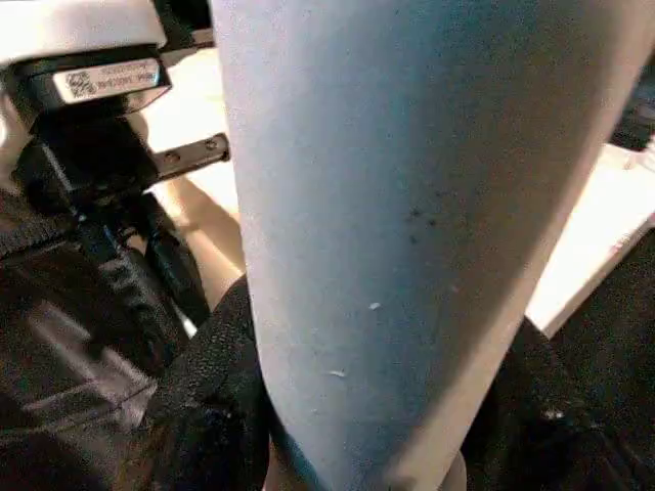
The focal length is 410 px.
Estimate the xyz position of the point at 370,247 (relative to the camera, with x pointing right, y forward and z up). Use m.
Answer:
(0.005, 0.047, 0.000)

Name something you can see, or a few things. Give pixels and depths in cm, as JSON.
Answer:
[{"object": "leg", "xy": [409, 205], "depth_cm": 4.4}]

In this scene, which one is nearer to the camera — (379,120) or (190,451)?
(379,120)

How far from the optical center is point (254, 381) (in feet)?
0.238

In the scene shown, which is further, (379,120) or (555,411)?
(555,411)

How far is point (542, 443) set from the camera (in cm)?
6.6

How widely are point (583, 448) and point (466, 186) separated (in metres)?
0.049

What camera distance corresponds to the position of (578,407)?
6.7cm

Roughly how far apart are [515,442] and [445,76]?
0.063 m

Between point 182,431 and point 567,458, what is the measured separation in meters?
0.059

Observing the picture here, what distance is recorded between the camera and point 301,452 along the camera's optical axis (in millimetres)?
75

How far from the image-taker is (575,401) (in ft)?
0.224

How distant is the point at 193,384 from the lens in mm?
68

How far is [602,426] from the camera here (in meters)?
0.064

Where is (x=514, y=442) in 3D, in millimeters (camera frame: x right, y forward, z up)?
(32, 70, -33)

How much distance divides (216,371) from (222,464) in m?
0.015

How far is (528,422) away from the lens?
0.226 feet
